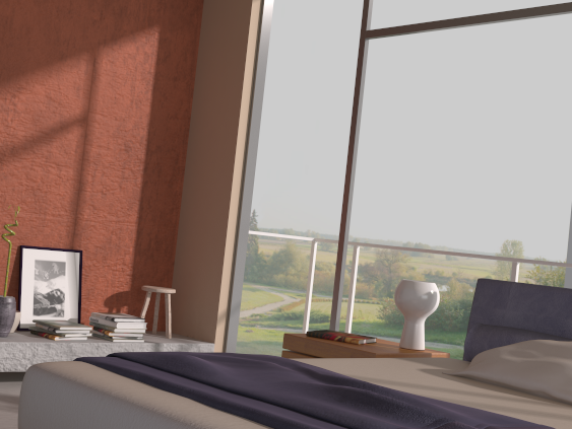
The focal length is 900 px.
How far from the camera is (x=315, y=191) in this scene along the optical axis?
23386 millimetres

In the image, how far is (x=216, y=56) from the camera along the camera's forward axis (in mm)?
6612

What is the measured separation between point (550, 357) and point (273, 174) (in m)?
20.0

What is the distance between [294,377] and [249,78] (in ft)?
12.6

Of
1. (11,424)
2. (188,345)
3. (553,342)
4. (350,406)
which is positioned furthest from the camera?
(188,345)

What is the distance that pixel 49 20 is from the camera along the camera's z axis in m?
5.94

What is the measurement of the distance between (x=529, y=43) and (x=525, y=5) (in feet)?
3.29

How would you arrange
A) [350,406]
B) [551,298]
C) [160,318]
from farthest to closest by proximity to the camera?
[160,318], [551,298], [350,406]

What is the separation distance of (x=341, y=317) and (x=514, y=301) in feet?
63.2

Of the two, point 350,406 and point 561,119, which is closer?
point 350,406

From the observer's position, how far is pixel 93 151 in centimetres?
622

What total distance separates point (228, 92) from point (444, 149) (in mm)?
17750

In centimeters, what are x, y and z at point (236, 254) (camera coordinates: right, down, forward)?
(-35, 28, 636)

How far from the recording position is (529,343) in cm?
358

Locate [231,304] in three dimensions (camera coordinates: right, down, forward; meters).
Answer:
(-0.39, 0.64, 6.35)

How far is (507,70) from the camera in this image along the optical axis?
936 inches

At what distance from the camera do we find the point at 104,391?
2507 millimetres

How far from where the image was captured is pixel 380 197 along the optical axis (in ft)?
77.0

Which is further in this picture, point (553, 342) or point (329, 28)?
point (329, 28)

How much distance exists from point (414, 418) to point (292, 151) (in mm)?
21166

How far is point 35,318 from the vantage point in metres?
5.88

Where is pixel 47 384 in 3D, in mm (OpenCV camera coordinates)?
(-718, 513, 2699)

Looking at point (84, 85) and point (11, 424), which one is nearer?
point (11, 424)
